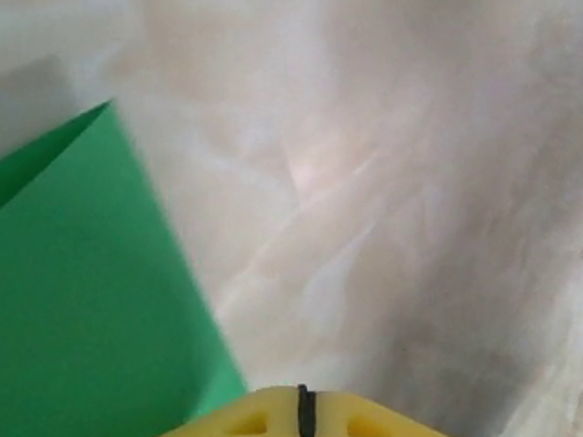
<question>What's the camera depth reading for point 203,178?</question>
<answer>roughly 10.2 cm</answer>
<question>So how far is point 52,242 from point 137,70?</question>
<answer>roughly 2.3 cm</answer>
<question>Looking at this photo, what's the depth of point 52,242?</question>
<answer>roughly 8.6 cm</answer>
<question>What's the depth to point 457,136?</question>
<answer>roughly 15.3 cm</answer>
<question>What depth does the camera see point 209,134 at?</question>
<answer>roughly 10.1 cm</answer>
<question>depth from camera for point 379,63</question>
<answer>roughly 12.6 cm</answer>
